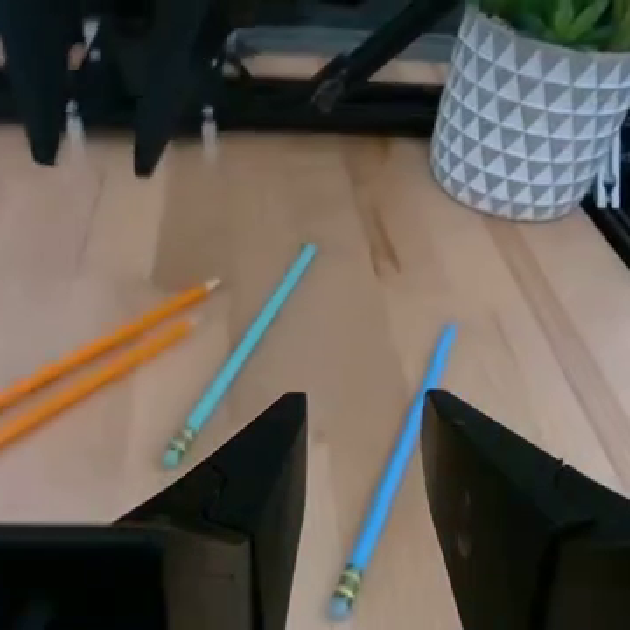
> The light-blue pencil near [200, 413] stays put; if you carried the blue pencil near [343, 595] there, would you move it right or left across the image?
Left.
> Does the blue pencil near [343, 595] need to move down or up in the image so that it reaches the light-blue pencil near [200, 413]?
Up.
